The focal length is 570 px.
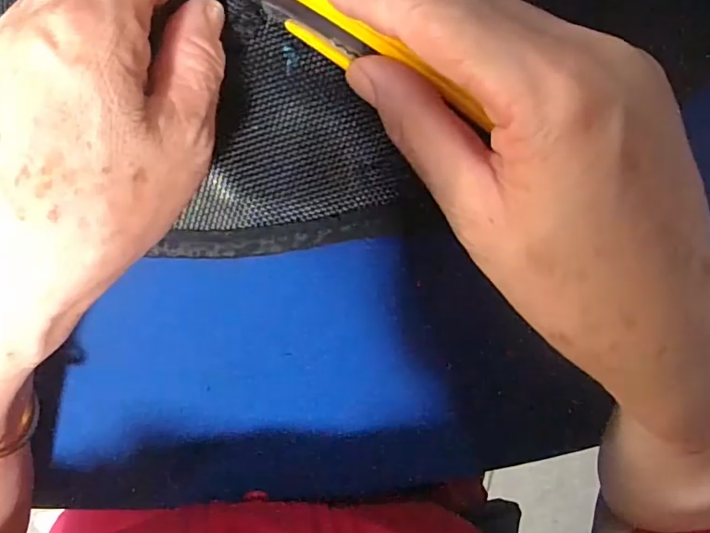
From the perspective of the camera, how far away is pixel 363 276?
245mm

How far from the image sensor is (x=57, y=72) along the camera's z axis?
12.9 cm

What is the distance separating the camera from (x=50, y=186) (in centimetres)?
13.2

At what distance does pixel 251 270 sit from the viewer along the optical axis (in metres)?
0.235

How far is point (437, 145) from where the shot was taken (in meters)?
0.164

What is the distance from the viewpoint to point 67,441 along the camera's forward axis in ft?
0.806

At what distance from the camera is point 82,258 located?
140mm

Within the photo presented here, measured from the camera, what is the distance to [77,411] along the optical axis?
0.242 meters

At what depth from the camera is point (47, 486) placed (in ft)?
0.823
